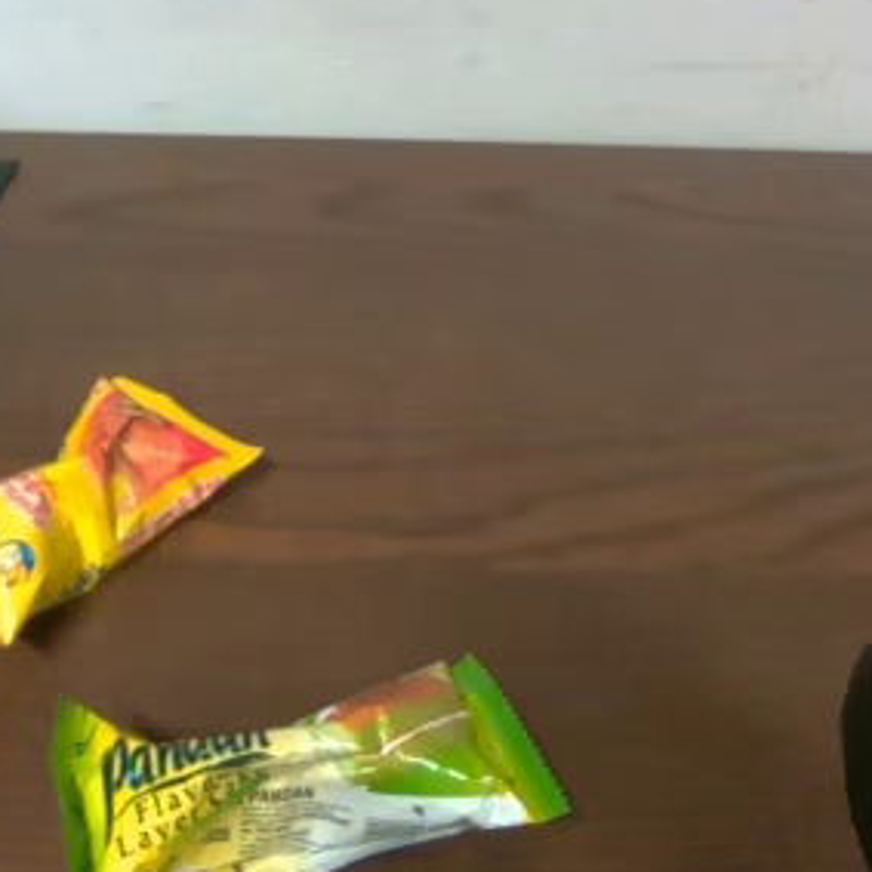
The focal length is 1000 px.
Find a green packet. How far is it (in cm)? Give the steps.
Pixel: (214, 821)
Endpoints: (64, 813), (542, 762)
Apparent size = √((542 - 64)² + (813 - 762)²) = 481 px
True size ≈ 11.5 cm
Depth = focal length × true size / apparent size = 1000 × 11.5 / 481 = 23.9 cm
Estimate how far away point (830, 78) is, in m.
0.59
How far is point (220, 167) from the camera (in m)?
0.57
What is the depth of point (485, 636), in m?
0.30
